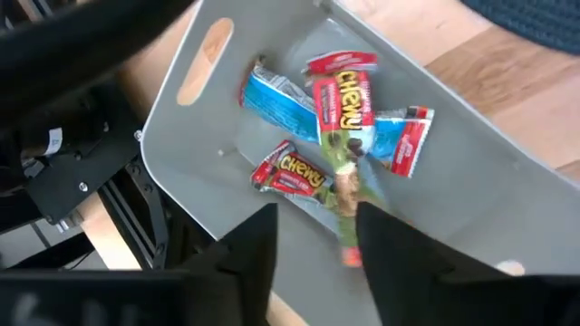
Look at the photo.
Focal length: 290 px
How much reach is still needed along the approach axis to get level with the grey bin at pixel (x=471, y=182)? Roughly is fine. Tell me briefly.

Roughly 7 centimeters ahead of the tips.

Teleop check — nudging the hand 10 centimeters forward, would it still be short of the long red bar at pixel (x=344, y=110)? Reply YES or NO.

NO

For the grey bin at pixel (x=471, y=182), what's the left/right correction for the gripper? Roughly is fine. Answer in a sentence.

It comes to 10 centimeters right.

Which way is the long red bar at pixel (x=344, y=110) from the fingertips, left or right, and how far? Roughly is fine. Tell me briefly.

Approximately 2 centimeters right.

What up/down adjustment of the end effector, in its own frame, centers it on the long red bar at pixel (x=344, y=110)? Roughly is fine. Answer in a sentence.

The gripper should go 3 centimeters up.

